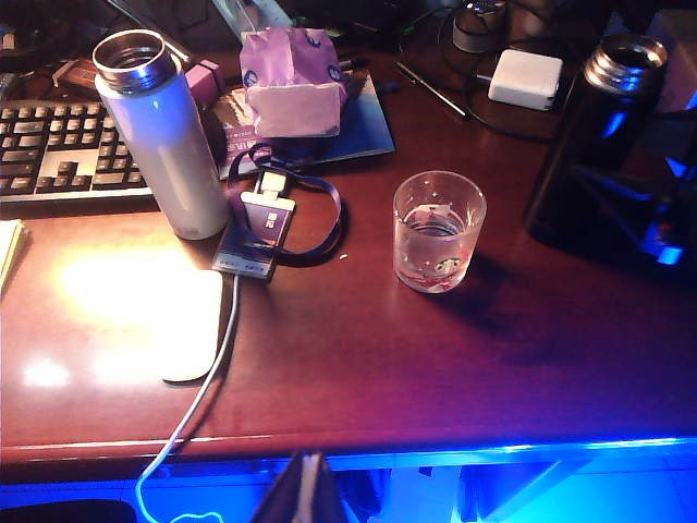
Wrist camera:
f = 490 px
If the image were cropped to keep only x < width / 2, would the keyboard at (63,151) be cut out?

no

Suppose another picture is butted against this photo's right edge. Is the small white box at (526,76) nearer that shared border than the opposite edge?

yes

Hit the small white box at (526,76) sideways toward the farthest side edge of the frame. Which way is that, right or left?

left

